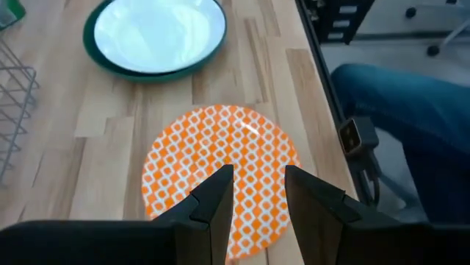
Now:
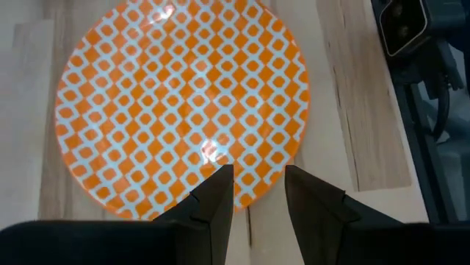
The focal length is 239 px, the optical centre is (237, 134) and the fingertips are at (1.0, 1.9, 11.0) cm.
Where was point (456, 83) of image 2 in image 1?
[379, 173]
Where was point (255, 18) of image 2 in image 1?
[269, 130]
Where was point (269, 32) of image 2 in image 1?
[278, 139]
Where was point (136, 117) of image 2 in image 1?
[191, 184]
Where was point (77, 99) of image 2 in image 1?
[154, 170]
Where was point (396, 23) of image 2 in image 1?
[348, 138]
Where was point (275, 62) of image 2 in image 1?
[281, 157]
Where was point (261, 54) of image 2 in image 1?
[273, 152]
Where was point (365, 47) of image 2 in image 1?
[331, 147]
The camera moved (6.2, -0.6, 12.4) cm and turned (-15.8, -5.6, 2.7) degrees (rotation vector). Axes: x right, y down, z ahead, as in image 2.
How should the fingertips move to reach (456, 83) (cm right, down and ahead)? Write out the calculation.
Same point in image 1: (379, 173)
Lens distortion: small
Corrected for the turn = (379, 173) rotated by (15.8, 5.6, -2.7) degrees = (412, 99)
Shift in x = 412 − 456 = -44 px
Pixels from centre = 412 − 237 = 175 px
Depth = (focal length × move right − pixels from centre × move ahead) / shift = (239 × 6.2 − 175 × 12.4) / (-44) = (1481.8 − 2170) / (-44) = -688.2 / (-44) = 15.6 cm
Right of the camera ≈ 14.5 cm
Down from the camera ≈ -3.4 cm
Offset = (right, down, depth) − fingertips = (14.5, -3.4, 15.6) − (1.0, 1.9, 11.0) = (13.5, -5.3, 4.6) cm
Would closing now pinch that exact spot? no
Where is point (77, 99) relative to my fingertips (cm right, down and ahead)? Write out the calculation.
Same point in image 1: (154, 170)
Lens distortion: small
Corrected for the turn = (154, 170) rotated by (15.8, 5.6, -2.7) degrees = (180, 107)
Shift in x = 180 − 77 = 103 px
Pixels from centre = 180 − 237 = -57 px
Depth = (focal length × move right − pixels from centre × move ahead) / shift = (239 × 6.2 − (-57) × 12.4) / 103 = (1481.8 − (-706.8)) / 103 = 2188.6 / 103 = 21.2 cm
Right of the camera ≈ -14.3 cm
Down from the camera ≈ -3.2 cm
Offset = (right, down, depth) − fingertips = (-14.3, -3.2, 21.2) − (1.0, 1.9, 11.0) = (-15.3, -5.1, 10.2) cm
Would closing now pinch that exact spot? no
